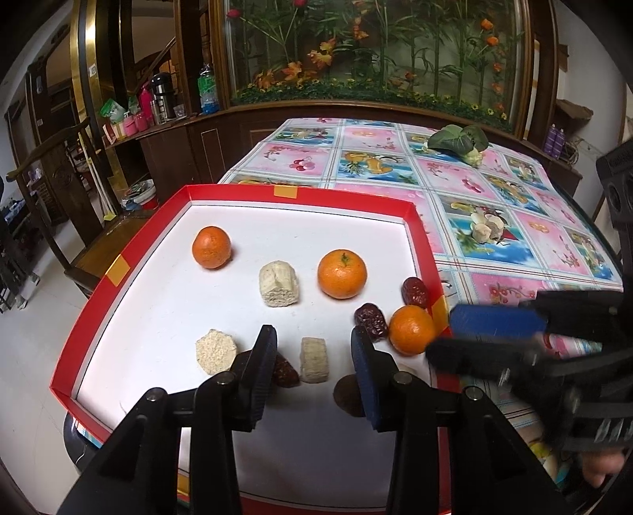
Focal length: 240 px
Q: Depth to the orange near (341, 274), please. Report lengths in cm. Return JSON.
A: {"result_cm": 15.3}
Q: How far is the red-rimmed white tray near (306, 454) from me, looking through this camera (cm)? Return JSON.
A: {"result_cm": 9.9}
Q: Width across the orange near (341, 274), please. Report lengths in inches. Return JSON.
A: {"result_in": 1.3}
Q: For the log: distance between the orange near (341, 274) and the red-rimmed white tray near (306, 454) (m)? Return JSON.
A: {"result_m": 0.109}
